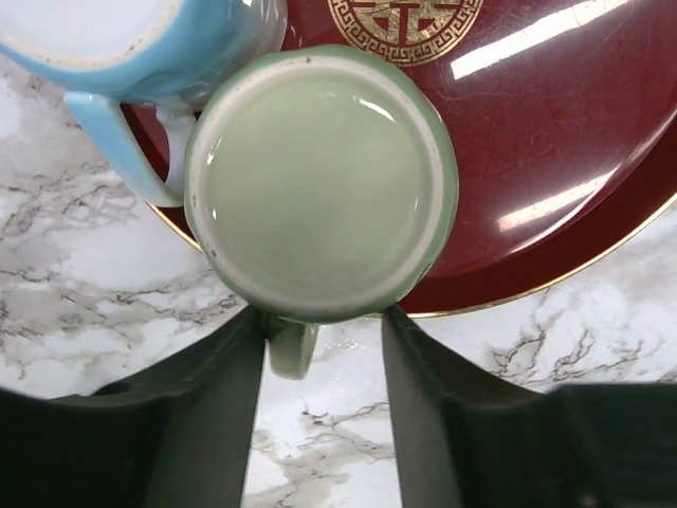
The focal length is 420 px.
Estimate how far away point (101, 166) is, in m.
0.213
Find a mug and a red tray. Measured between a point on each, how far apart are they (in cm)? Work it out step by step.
Mug: pixel (323, 174), depth ≈ 11.3 cm
Red tray: pixel (553, 94), depth ≈ 19.1 cm
Difference across the image ≈ 11.7 cm
Depth difference = 19.1 - 11.3 = 7.8 cm
Distance = √(difference across the image² + depth difference²) = √(11.7² + 7.8²) = 14.1 cm
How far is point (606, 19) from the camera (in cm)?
18.1
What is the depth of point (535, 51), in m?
0.186
